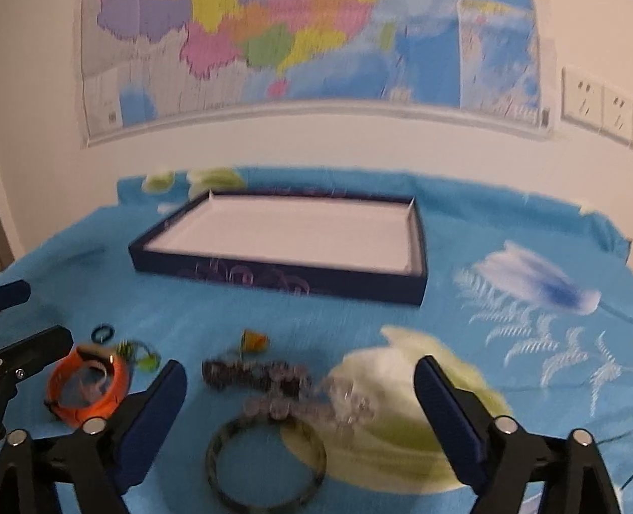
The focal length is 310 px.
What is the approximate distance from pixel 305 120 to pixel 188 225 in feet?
0.784

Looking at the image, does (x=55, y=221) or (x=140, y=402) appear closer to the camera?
(x=140, y=402)

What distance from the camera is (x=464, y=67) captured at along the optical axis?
350 mm

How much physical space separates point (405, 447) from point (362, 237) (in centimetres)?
24.7

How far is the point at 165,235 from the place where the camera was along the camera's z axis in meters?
0.346

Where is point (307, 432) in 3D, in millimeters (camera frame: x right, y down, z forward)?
(-4, 93, 145)

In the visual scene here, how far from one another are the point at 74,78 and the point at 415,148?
78.0 cm

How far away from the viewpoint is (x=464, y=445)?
0.217ft

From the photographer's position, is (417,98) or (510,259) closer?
(510,259)

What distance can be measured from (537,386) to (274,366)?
18.1 centimetres

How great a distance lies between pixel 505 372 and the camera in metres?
0.172

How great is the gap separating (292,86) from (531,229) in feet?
1.387

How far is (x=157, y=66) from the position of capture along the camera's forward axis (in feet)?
1.455

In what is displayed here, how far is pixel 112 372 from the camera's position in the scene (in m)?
0.163

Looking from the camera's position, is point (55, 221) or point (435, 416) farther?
point (55, 221)

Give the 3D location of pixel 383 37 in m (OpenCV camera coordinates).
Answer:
(0.101, -0.321, 0.358)

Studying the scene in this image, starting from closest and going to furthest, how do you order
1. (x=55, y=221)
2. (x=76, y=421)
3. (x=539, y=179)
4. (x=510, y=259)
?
(x=76, y=421) < (x=510, y=259) < (x=539, y=179) < (x=55, y=221)

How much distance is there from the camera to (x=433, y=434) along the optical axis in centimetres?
14.0

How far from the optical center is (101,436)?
55mm

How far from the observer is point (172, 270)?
0.929 feet

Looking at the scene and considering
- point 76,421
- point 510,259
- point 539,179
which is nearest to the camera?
point 76,421

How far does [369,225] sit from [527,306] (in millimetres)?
209

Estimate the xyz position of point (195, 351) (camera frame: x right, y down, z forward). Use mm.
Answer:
(-87, 67, 201)
